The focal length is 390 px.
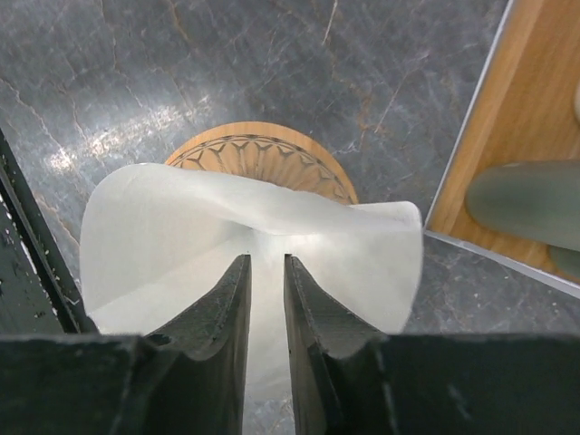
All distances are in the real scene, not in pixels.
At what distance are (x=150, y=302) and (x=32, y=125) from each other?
0.268 m

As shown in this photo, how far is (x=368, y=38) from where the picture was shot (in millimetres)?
344

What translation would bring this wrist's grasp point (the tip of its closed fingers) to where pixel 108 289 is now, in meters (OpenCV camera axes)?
(-0.061, 0.010, -0.003)

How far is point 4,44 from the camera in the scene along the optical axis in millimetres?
324

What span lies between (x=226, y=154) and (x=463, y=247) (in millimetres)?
257

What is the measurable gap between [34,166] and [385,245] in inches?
13.00

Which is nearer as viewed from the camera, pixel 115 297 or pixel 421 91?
pixel 115 297

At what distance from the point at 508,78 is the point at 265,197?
1.010ft

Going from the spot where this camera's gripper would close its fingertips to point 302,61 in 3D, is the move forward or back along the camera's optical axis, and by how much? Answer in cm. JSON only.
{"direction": "forward", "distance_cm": 19.3}

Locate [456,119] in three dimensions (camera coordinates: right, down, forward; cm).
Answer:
(14.9, -8.9, 35.7)

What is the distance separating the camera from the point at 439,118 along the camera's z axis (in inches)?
14.02

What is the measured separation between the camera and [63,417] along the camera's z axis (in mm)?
29

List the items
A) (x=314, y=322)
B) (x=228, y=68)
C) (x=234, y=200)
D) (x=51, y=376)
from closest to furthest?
(x=51, y=376), (x=314, y=322), (x=234, y=200), (x=228, y=68)

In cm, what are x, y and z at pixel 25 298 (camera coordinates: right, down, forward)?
(-24.5, 7.5, 34.7)

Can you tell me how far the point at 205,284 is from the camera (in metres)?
0.193

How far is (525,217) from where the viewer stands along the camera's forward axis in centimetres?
27.4

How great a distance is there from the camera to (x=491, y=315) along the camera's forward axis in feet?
1.250

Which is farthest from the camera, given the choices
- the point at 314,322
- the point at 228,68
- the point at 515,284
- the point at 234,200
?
the point at 515,284

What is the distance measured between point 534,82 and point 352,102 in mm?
156

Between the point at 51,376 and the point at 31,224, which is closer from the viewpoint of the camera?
the point at 51,376

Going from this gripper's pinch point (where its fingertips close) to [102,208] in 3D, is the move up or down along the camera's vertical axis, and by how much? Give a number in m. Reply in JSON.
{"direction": "up", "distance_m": 0.021}

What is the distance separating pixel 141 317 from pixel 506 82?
34.8 centimetres

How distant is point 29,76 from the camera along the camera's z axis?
328 millimetres

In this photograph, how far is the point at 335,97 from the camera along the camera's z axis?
1.141 feet

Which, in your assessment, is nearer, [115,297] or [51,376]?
[51,376]

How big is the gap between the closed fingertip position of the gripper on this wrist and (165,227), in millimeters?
49

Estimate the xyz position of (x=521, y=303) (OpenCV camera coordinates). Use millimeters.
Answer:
(221, 82, 382)
